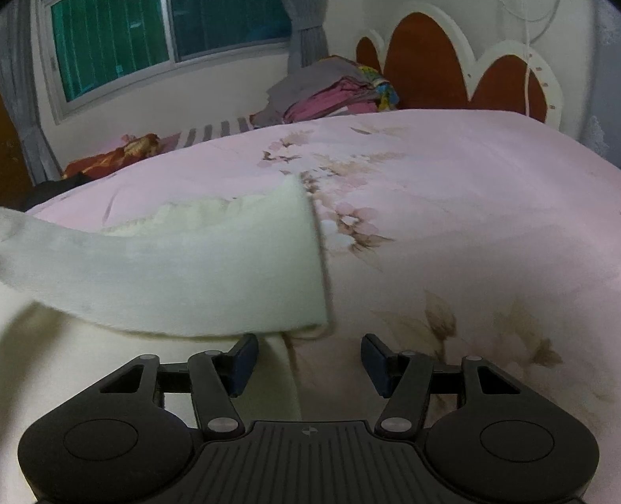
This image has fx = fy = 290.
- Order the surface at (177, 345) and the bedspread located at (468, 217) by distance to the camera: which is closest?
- the surface at (177, 345)
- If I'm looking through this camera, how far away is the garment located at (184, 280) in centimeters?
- 19.5 centimeters
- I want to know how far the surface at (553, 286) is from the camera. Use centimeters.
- 16.2 centimeters
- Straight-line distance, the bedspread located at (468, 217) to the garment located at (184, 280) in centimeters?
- 23.6 centimeters
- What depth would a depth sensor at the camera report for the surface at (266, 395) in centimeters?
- 13.1 centimeters
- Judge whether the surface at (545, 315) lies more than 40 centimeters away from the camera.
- nope
